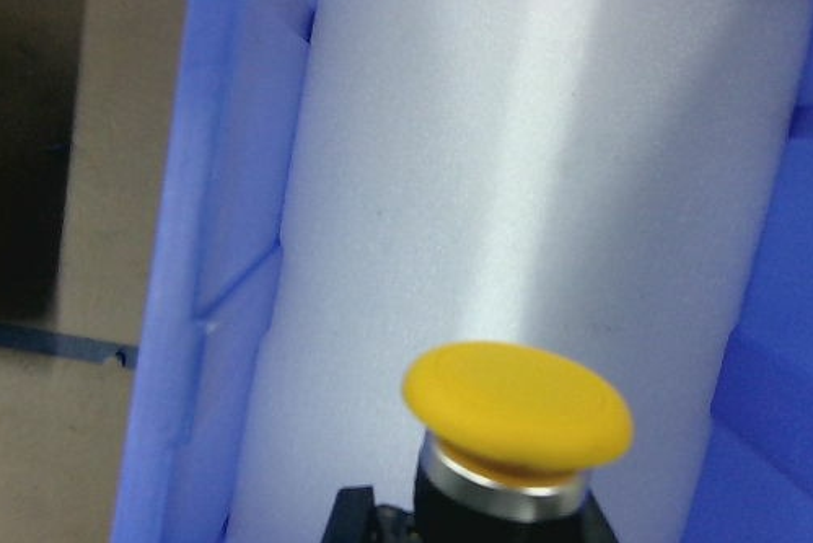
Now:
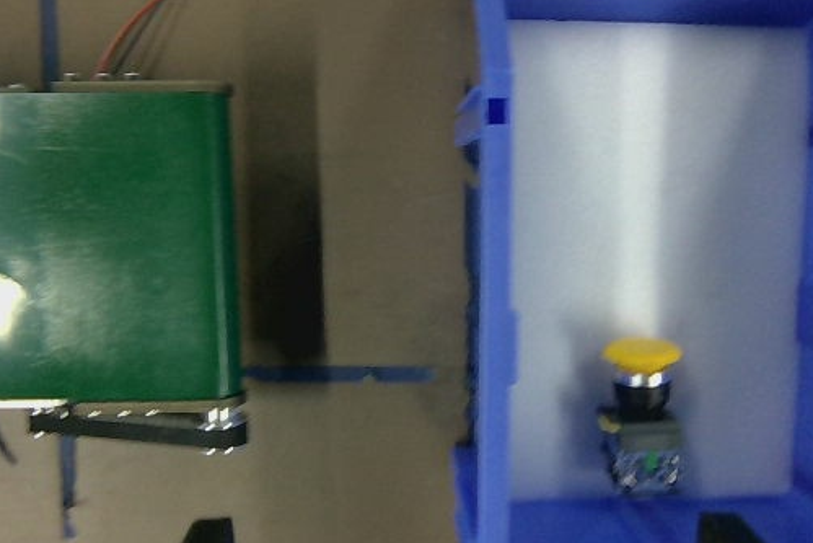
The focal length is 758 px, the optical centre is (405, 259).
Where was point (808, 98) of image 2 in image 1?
[802, 67]
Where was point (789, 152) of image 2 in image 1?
[757, 142]
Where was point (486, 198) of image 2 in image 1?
[172, 96]
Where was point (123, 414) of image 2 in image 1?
out of view
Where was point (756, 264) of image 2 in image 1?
[678, 298]
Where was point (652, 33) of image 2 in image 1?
out of view
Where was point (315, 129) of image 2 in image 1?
out of view
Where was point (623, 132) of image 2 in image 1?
[518, 67]
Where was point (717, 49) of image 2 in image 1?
out of view
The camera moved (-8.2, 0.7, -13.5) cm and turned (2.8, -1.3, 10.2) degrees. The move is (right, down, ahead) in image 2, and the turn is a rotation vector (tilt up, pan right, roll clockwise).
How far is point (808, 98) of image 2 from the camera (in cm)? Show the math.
In image 1: (802, 67)
Lens distortion: small
Without the rotation = (802, 67) rotated by (-2.8, 1.3, -10.2) degrees = (781, 35)
Parallax in y = 35 - 98 = -63 px
Pixels from centre = 35 - 259 = -224 px
Depth = (focal length * move down - pixels from centre * move ahead) / parallax = (758 * 0.7 - (-224) * (-13.5)) / (-63) = (530.6 - 3024) / (-63) = -2493.4 / (-63) = 39.6 cm
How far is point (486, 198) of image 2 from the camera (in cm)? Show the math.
In image 1: (172, 96)
Lens distortion: small
Without the rotation = (172, 96) rotated by (-2.8, 1.3, -10.2) degrees = (171, 177)
Parallax in x = 171 - 486 = -315 px
Pixels from centre = 171 - 405 = -234 px
Depth = (focal length * move right - pixels from centre * move ahead) / parallax = (758 * (-8.2) - (-234) * (-13.5)) / (-315) = (-6215.6 - 3159) / (-315) = -9374.6 / (-315) = 29.8 cm
